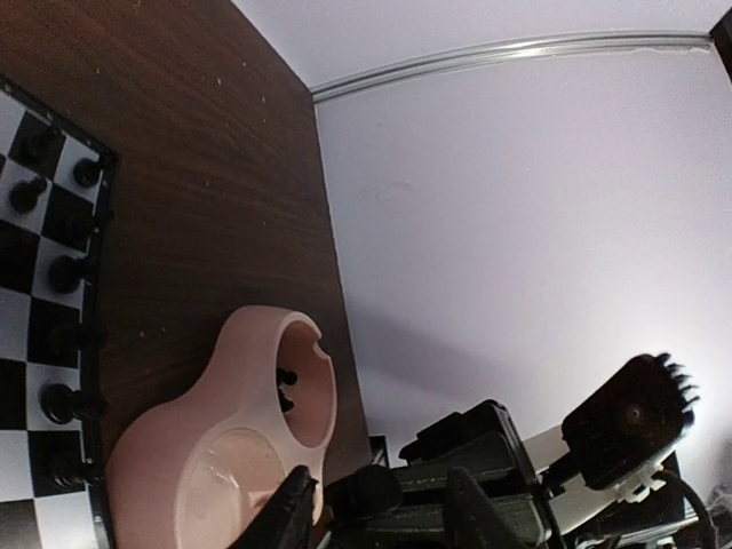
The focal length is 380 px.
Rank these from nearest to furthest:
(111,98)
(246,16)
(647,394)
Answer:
(647,394) → (111,98) → (246,16)

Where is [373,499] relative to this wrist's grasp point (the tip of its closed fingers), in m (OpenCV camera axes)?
(-0.002, 0.007, 0.003)

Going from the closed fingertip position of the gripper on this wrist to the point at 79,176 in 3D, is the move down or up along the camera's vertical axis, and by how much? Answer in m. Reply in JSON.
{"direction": "up", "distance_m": 0.114}

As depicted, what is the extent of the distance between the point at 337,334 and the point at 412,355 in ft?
0.534

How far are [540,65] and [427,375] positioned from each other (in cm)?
66.7

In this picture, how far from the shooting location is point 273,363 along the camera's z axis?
0.293 meters

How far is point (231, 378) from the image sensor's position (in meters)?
0.268

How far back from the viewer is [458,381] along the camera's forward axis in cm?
67.0

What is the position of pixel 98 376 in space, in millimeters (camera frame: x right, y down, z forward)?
(-150, 49, 167)

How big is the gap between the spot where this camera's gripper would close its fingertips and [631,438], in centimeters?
9.2

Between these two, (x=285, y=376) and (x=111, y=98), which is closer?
(x=111, y=98)

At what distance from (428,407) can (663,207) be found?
1.961 ft

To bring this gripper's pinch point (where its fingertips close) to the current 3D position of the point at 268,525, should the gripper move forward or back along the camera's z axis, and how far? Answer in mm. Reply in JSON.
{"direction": "back", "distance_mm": 29}

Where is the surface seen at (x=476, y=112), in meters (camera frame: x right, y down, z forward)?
(0.194, -0.340, 0.689)

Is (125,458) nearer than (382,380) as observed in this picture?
Yes

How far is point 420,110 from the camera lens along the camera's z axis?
71.5 cm

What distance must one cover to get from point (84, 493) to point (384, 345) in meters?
0.588

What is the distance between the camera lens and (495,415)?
16.2 centimetres

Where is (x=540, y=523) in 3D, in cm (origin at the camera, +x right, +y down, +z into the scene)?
(6.4, 9.3, 12.2)

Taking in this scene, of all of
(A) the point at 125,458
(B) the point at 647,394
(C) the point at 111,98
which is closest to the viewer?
(B) the point at 647,394

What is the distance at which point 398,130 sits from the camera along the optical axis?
2.371 feet

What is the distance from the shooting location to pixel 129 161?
0.229m

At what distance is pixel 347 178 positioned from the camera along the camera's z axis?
738mm

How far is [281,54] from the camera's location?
592mm

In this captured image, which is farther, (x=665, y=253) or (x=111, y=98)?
(x=665, y=253)

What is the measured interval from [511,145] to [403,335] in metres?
0.414
